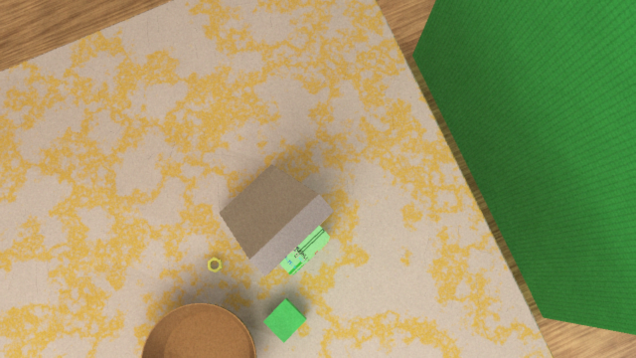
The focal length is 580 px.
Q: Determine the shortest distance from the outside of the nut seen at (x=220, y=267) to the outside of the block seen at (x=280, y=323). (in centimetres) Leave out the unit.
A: 8
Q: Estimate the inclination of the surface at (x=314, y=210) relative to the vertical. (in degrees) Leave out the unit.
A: 64
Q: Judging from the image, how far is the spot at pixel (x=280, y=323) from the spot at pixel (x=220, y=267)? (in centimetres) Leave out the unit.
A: 10
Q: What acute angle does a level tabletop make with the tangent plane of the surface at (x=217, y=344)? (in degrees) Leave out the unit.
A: 0
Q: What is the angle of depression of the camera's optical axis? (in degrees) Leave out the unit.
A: 81
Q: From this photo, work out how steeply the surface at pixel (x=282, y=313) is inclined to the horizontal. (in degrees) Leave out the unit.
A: 0
